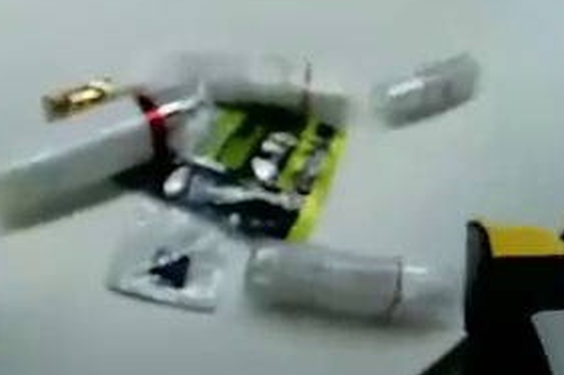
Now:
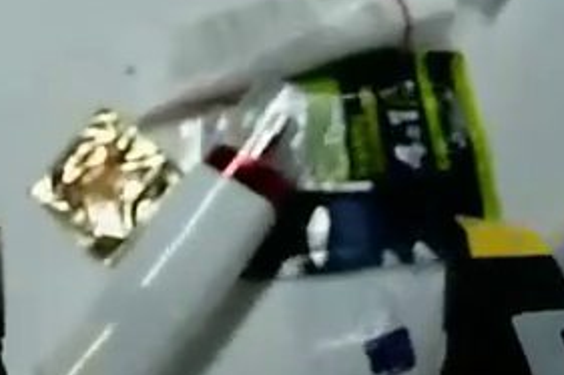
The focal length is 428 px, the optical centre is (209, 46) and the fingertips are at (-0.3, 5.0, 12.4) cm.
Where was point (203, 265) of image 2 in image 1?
[93, 158]
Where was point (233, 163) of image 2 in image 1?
[151, 114]
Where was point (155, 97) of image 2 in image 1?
[136, 80]
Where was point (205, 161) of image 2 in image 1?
[133, 100]
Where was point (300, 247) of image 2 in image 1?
[162, 181]
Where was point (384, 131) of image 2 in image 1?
[254, 148]
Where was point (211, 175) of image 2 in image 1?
[133, 111]
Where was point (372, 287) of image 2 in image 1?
[194, 225]
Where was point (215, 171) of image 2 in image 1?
[138, 110]
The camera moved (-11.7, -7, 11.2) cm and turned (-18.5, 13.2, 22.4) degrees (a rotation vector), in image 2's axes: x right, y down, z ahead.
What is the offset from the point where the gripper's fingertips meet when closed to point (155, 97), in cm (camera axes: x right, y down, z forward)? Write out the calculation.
In image 1: (136, 80)
Lens distortion: small
With the camera's turn undone = (136, 80) rotated by (18.5, -13.2, -22.4) degrees = (21, -11)
Shift in x = 21 - 155 = -134 px
Pixels from centre = 21 - 209 = -188 px
Depth = (focal length * move right - pixels from centre * move ahead) / shift = (428 * (-11.7) - (-188) * 11.2) / (-134) = (-5007.6 - (-2105.6)) / (-134) = -2902 / (-134) = 21.7 cm
Right of the camera = (x - centre x) * depth / focal length = (155 - 209) * 21.7 / 428 = -2.7 cm
Down from the camera = (y - centre y) * depth / focal length = (97 - 46) * 21.7 / 428 = 2.6 cm
Offset = (right, down, depth) - fingertips = (-2.7, 2.6, 21.7) - (-0.3, 5.0, 12.4) = (-2.4, -2.4, 9.3) cm
Would closing now pinch that exact spot? no
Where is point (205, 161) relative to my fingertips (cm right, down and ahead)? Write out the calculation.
In image 1: (133, 100)
Lens distortion: small
With the camera's turn undone = (133, 100) rotated by (18.5, -13.2, -22.4) degrees = (28, 10)
Shift in x = 28 - 205 = -177 px
Pixels from centre = 28 - 209 = -181 px
Depth = (focal length * move right - pixels from centre * move ahead) / shift = (428 * (-11.7) - (-181) * 11.2) / (-177) = (-5007.6 - (-2027.2)) / (-177) = -2980.4 / (-177) = 16.8 cm
Right of the camera = (x - centre x) * depth / focal length = (205 - 209) * 16.8 / 428 = -0.2 cm
Down from the camera = (y - centre y) * depth / focal length = (161 - 46) * 16.8 / 428 = 4.5 cm
Offset = (right, down, depth) - fingertips = (-0.2, 4.5, 16.8) - (-0.3, 5.0, 12.4) = (0.1, -0.5, 4.4) cm
Would closing now pinch that exact spot? no
